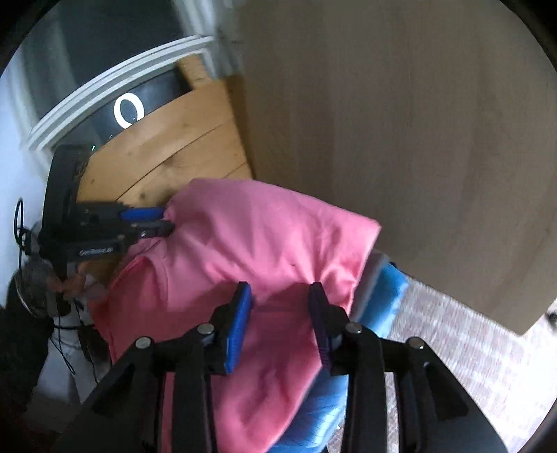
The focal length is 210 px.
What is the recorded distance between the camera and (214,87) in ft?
1.046

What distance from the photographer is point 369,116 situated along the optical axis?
0.195 metres

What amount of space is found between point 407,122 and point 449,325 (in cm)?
23.7

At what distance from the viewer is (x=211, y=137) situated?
34.0cm

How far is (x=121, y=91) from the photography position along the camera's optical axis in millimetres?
242

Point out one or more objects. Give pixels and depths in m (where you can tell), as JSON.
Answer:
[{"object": "blue garment", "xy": [386, 296], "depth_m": 0.115}, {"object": "white-framed window", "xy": [115, 94]}]

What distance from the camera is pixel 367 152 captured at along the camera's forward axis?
220 mm

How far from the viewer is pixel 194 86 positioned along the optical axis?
1.022 ft

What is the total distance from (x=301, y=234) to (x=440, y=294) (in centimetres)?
22.4

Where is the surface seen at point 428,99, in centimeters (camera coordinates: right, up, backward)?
(14.1, 12.5, -13.6)

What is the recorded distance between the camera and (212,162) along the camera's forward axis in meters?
0.354

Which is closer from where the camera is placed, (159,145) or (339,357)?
(339,357)

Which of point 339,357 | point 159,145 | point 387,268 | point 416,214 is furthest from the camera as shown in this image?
point 159,145

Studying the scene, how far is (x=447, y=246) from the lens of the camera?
0.185 meters

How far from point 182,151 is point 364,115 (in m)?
0.280

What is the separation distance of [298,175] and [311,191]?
0.033 metres

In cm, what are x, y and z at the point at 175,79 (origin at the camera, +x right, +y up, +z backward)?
(-20.3, 29.9, -30.5)
